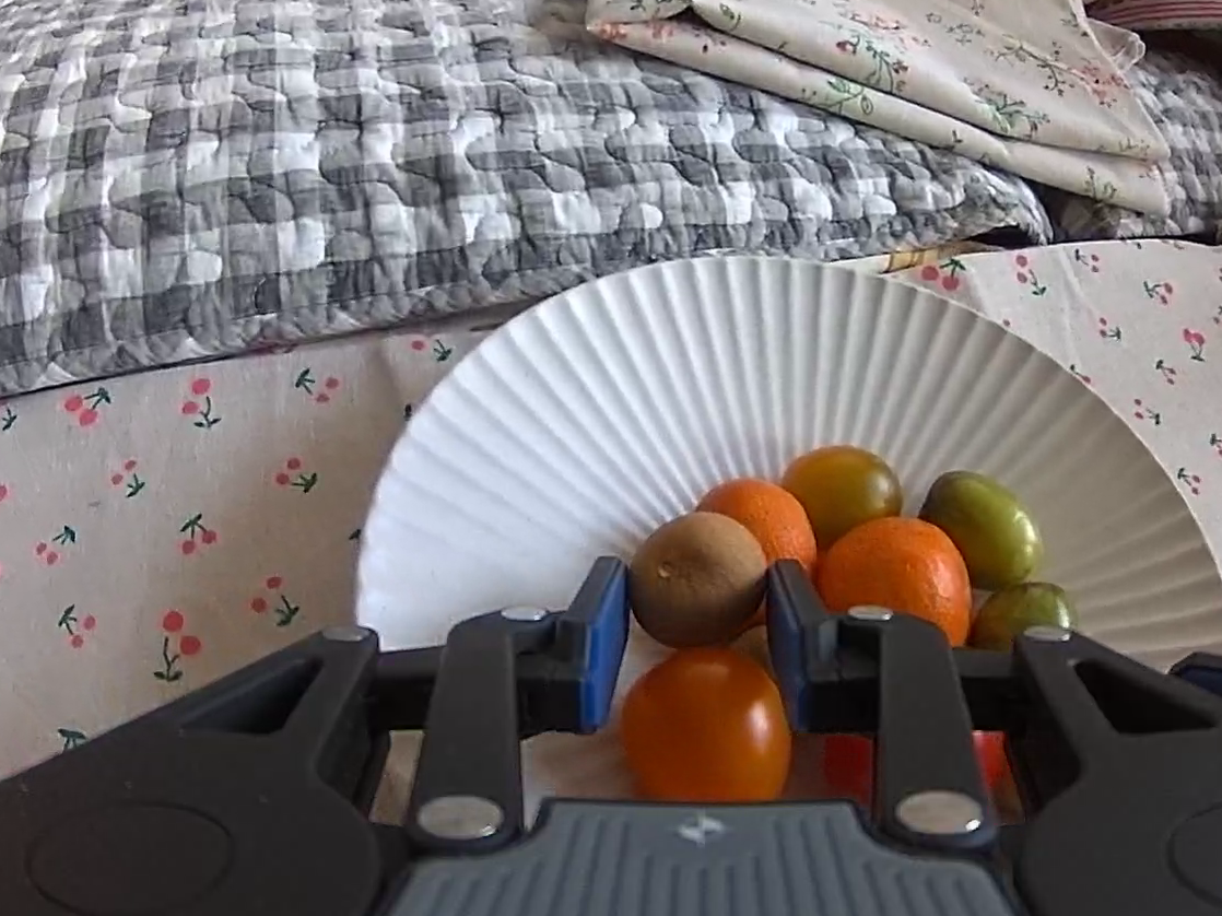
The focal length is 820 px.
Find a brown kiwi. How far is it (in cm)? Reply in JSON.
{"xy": [700, 566], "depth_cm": 14.0}
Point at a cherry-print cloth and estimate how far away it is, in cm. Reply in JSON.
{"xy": [56, 561], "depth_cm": 17.0}
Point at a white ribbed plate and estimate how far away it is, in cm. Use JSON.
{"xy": [639, 388], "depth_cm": 21.7}
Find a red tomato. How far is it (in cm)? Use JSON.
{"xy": [706, 724], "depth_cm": 13.9}
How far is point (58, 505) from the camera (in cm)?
18.0
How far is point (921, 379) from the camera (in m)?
0.237
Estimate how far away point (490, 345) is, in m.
0.200
